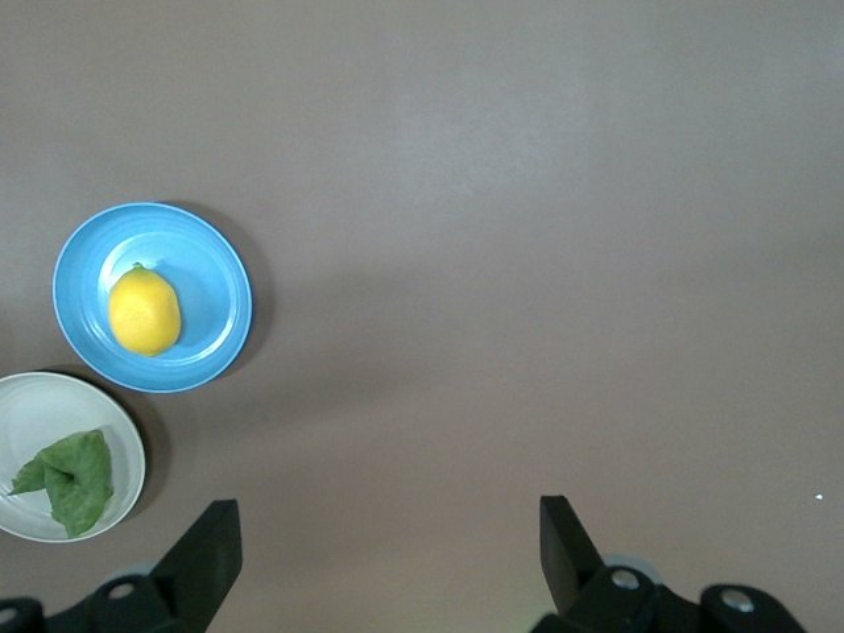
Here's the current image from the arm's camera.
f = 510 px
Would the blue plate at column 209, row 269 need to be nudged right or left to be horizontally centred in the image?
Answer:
right
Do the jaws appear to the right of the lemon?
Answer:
Yes
